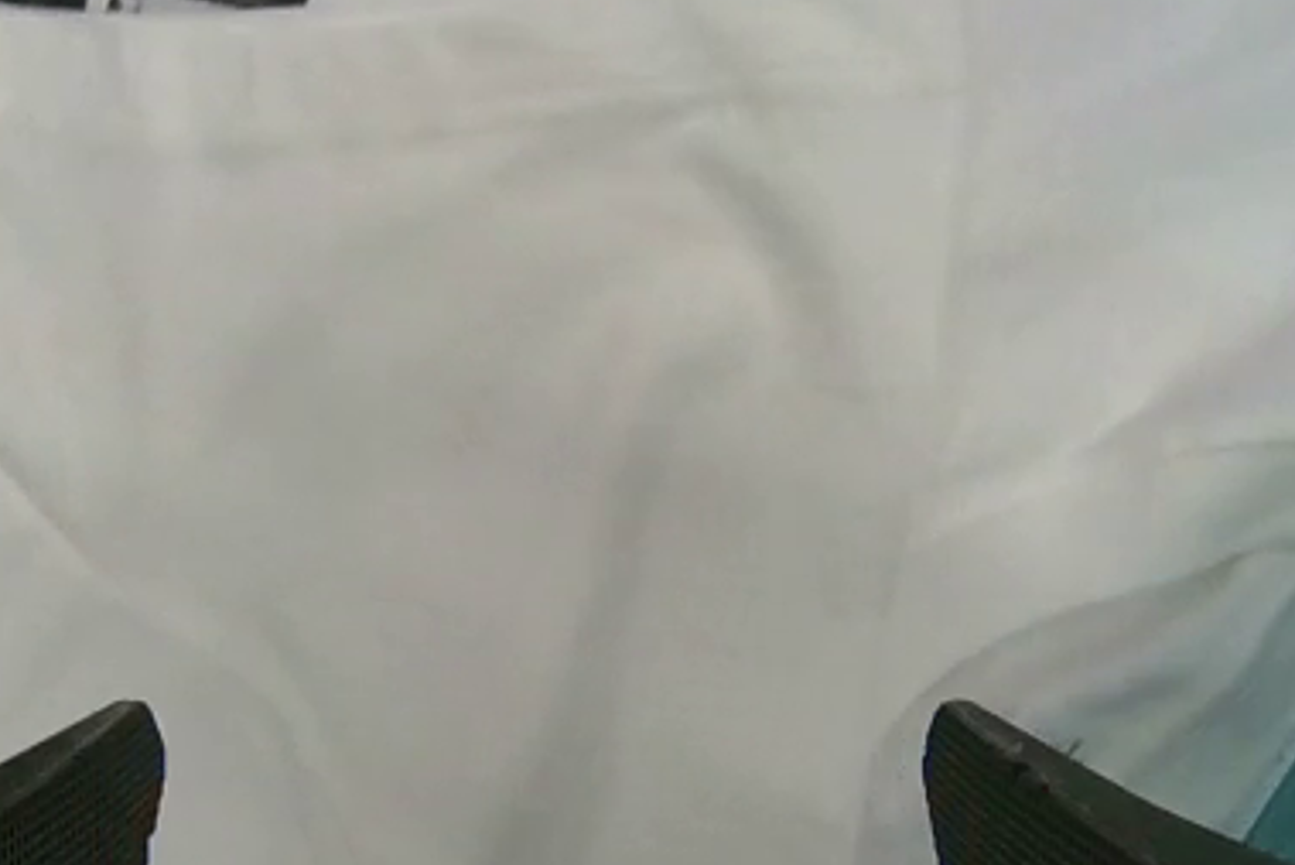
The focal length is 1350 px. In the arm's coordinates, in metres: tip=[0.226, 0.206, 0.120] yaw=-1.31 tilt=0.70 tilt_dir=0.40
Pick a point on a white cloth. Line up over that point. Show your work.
White cloth: at (1283, 316)
Going straight down, the gripper lands at: (615, 563)
Offset right in the picture: about 0.117 m
Offset up in the picture: about 0.046 m
Picture right, in the arm's axes = (cos(yaw), sin(yaw)) = (cos(-1.31), sin(-1.31)) = (0.258, -0.966)
Picture up, in the arm's axes = (-sin(yaw), cos(yaw)) = (0.966, 0.258)
Move = offset right * picture right + offset up * picture up = 0.117 * (0.258, -0.966) + 0.046 * (0.966, 0.258) = (0.075, -0.101) m
Target = tip + move = (0.226, 0.206) + (0.075, -0.101) = (0.301, 0.105) m
Length of the move = sqrt(0.075^2 + (-0.101)^2) = 0.126 m
Lined up to begin with (within 0.02 m)? 0.126 >= 0.02, so no
